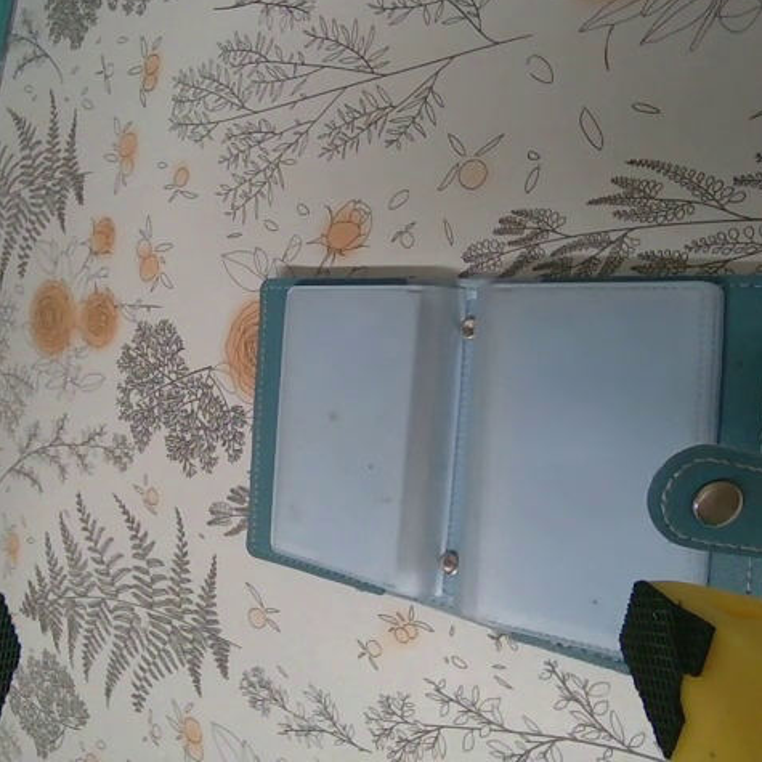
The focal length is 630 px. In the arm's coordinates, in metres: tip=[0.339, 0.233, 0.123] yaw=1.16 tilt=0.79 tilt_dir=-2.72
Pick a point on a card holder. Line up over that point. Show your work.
Card holder: at (499, 443)
Going straight down, the gripper lands at: (532, 519)
Error right in the image ≈ -0.008 m
Error up in the image ≈ 0.021 m
Image right, in the arm's axes = (cos(yaw), sin(yaw)) = (cos(1.16), sin(1.16)) = (0.399, 0.917)
Image up, in the arm's axes = (-sin(yaw), cos(yaw)) = (-0.917, 0.399)
Move = error right × image right + error up × image up = -0.008 × (0.399, 0.917) + 0.021 × (-0.917, 0.399) = (-0.022, 0.001) m
Target = tip + move = (0.339, 0.233) + (-0.022, 0.001) = (0.317, 0.234) m
Distance to move = √((-0.022)² + 0.001²) = 0.022 m
Lined up before moving (within 0.02 m)? 0.022 ≥ 0.02, so no
